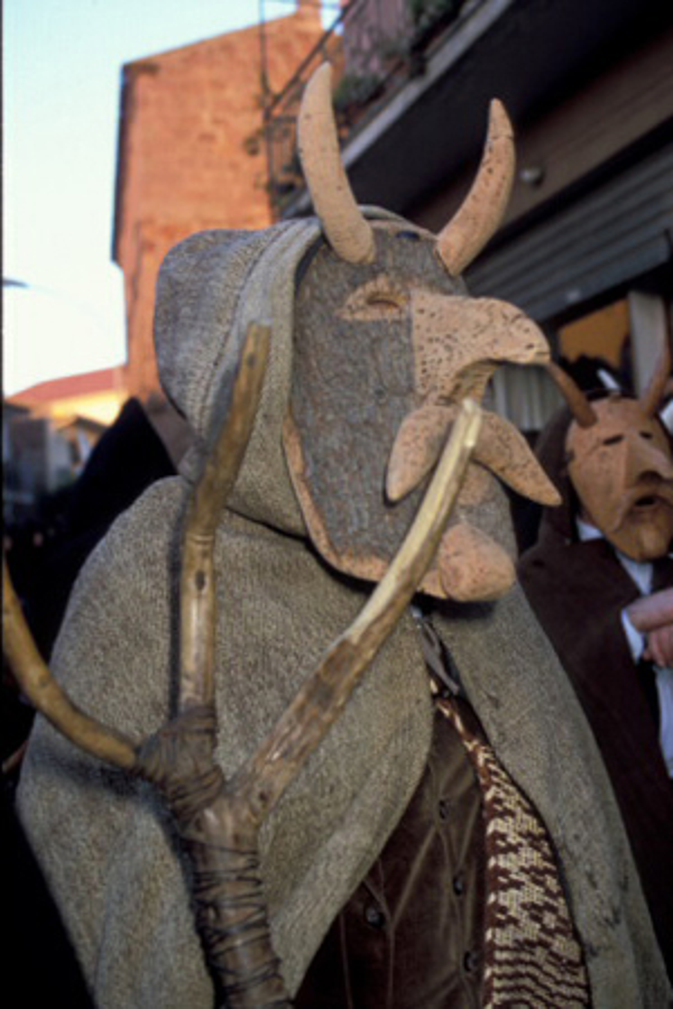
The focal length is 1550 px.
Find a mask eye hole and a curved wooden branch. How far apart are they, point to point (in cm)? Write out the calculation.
Mask eye hole: at (375, 301), depth ≈ 132.0 cm
Curved wooden branch: at (360, 633), depth ≈ 111.6 cm
Gap across the image ≈ 26.6 cm
Depth gap = 132.0 - 111.6 = 20.4 cm
Total distance = √(gap across the image² + depth gap²) = √(26.6² + 20.4²) = 33.5 cm
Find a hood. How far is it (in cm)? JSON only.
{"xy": [216, 339], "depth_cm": 130.9}
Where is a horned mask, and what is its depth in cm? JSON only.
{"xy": [404, 375], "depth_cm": 128.2}
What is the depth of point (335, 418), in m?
1.289
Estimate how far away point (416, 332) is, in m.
1.291
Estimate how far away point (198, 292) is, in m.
1.351
